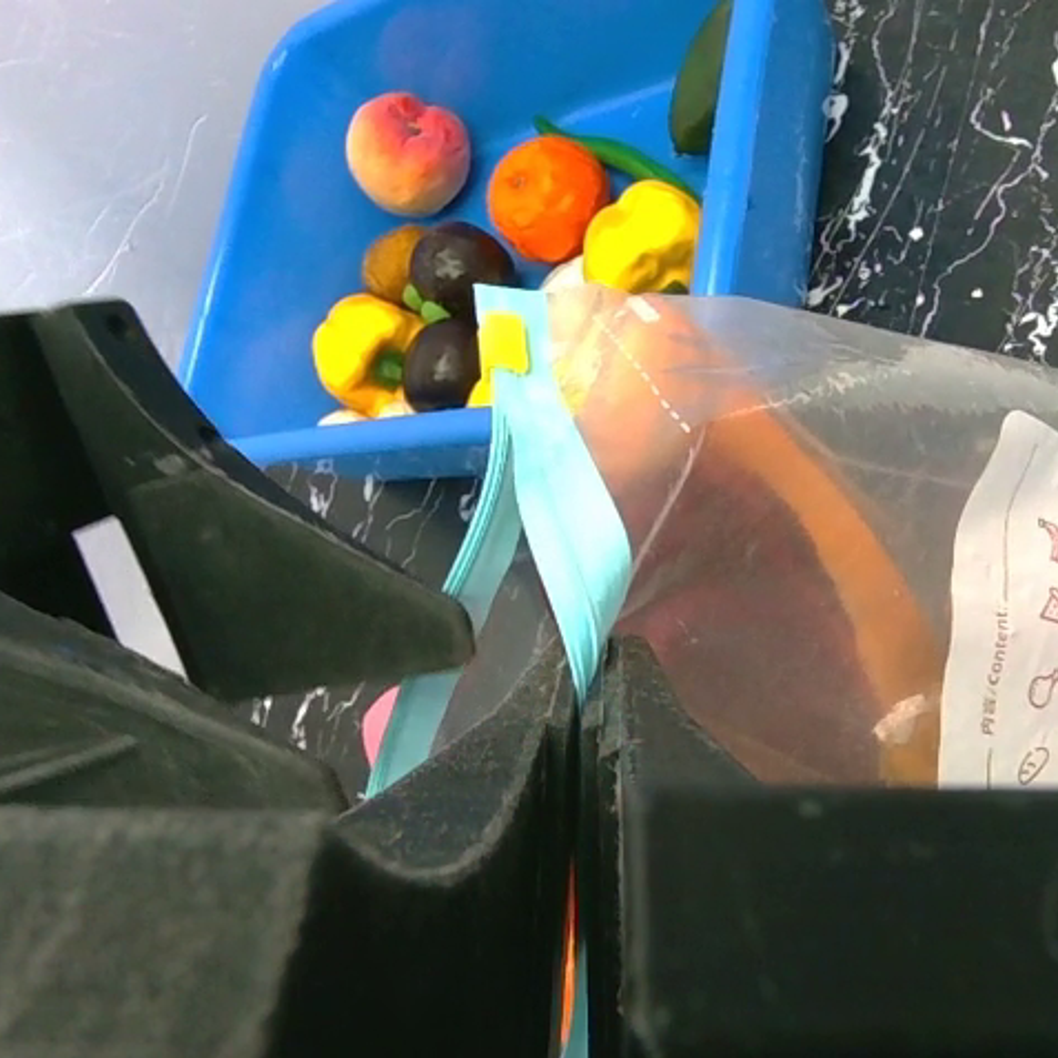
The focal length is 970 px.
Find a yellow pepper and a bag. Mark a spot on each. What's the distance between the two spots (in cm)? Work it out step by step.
Yellow pepper: at (362, 338), depth ≈ 59.0 cm
Bag: at (926, 564), depth ≈ 20.0 cm
Gap in the image plane ≈ 26.5 cm
Depth gap = 59.0 - 20.0 = 39.0 cm
Total distance = √(gap in the image plane² + depth gap²) = √(26.5² + 39.0²) = 47.2 cm
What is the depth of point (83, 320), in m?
0.21
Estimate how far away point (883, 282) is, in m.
0.46
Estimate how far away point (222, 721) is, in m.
0.15
